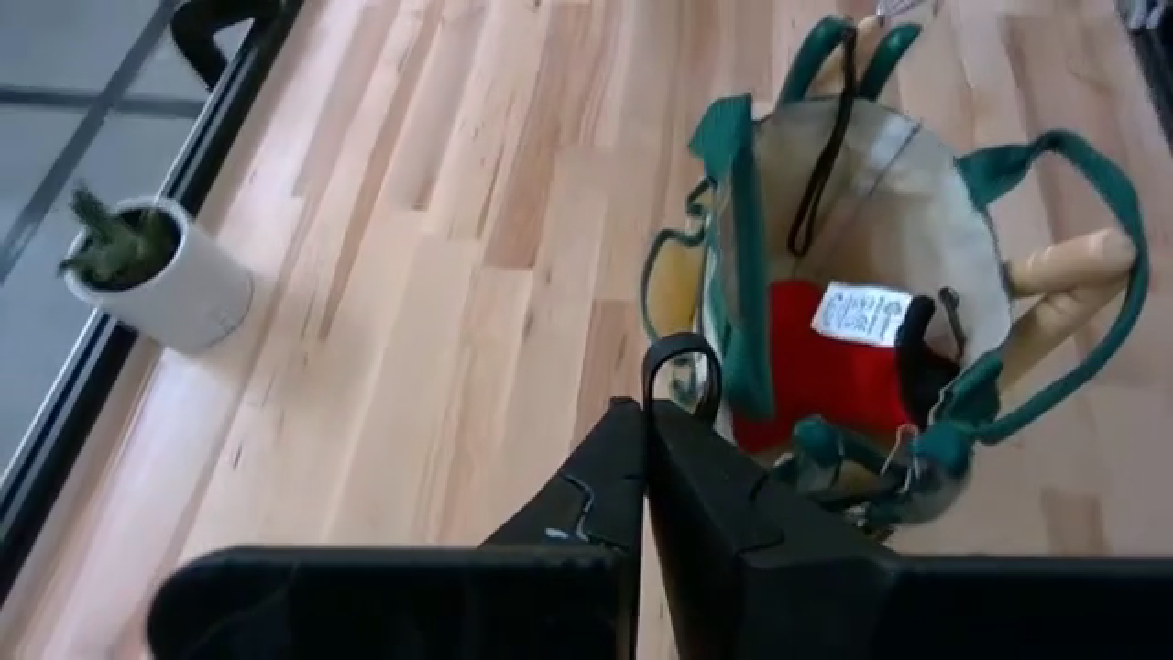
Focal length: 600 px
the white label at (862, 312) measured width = 4 centimeters.
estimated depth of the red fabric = 27 centimeters.
